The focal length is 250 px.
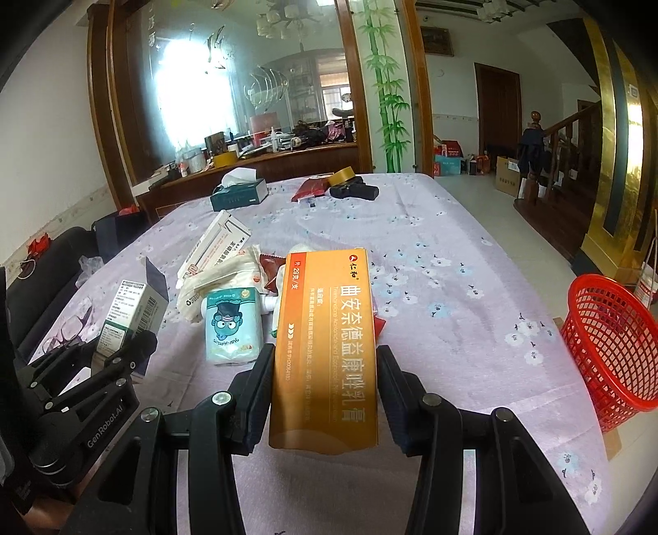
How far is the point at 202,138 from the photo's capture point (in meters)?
1.045

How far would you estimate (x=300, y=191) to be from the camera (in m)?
0.620

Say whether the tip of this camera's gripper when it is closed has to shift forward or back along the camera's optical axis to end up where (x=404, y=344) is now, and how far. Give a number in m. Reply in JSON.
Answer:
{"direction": "forward", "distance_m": 0.088}

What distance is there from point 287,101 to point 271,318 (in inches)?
41.22

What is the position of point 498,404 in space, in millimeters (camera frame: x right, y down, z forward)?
(133, 92, 144)

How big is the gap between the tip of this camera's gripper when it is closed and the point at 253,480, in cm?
11.3

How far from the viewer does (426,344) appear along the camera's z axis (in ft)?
0.692

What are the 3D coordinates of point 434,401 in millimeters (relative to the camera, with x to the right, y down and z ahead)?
(37, 39, 72)

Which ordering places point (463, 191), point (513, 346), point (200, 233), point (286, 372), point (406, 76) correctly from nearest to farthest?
point (286, 372), point (513, 346), point (200, 233), point (406, 76), point (463, 191)

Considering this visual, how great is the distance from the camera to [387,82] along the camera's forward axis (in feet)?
2.556

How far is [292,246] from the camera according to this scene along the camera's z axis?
1.308ft

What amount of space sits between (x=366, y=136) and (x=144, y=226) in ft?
4.081

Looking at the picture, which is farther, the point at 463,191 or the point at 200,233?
the point at 463,191

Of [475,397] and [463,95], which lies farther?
[463,95]

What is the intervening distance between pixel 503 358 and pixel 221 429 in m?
0.221

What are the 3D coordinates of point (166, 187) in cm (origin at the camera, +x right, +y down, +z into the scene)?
(-78.5, -48.1, 101.1)

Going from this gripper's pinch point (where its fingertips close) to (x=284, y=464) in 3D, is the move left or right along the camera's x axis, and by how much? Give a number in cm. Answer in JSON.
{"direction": "left", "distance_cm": 2.9}

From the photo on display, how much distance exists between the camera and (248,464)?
14.4cm

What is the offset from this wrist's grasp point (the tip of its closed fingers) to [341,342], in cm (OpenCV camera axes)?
(0.7, -1.1, -1.9)

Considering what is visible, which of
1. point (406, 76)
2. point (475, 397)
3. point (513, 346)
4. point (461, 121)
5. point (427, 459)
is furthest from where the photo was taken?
point (461, 121)

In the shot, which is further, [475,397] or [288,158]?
[288,158]

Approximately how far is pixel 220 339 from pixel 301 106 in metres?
1.064

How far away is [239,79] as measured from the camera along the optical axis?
833 mm

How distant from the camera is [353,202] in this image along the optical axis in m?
0.535

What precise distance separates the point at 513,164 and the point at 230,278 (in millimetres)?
3564

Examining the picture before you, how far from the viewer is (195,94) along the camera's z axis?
90.1cm

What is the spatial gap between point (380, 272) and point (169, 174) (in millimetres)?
1217
